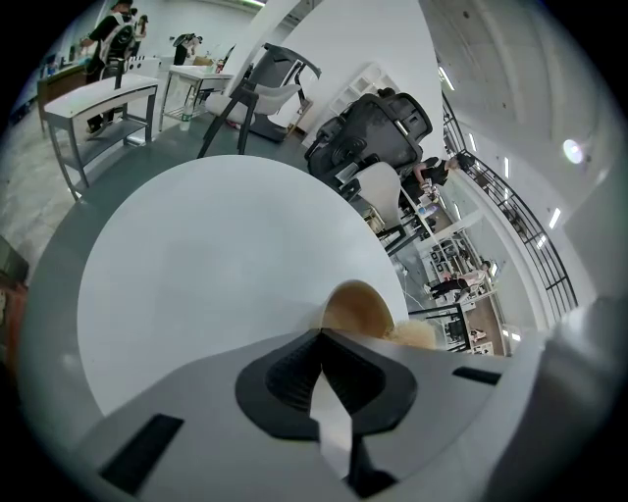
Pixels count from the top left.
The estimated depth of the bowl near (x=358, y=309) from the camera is 16.3 cm.
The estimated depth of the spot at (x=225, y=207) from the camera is 15.2 cm.
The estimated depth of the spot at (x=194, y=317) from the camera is 9.7 cm.
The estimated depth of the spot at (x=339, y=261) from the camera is 23.9 cm.
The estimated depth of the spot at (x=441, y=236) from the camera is 359.6 cm.
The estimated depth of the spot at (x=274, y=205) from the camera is 20.1 cm.
